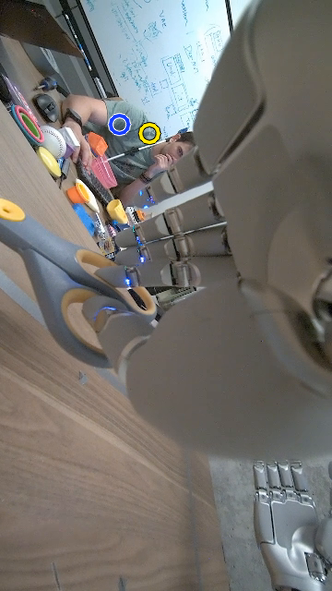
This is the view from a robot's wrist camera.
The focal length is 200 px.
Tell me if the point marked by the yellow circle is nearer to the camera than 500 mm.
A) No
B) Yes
A
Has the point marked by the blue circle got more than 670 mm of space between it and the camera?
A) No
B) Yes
B
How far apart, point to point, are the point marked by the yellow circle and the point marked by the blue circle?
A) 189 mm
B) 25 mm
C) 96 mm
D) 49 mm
A
